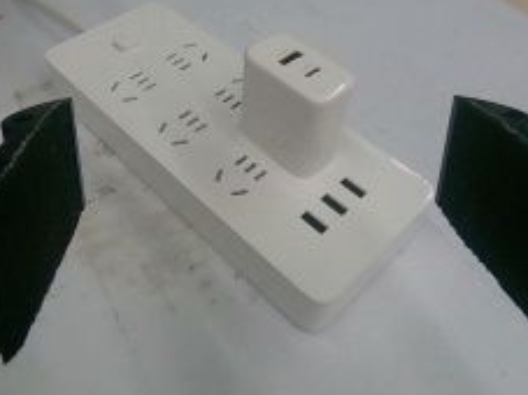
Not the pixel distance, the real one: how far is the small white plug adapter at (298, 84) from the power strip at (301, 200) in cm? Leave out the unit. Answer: 5
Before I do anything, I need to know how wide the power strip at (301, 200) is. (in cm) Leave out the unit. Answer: 10
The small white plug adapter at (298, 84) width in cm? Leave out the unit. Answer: 4
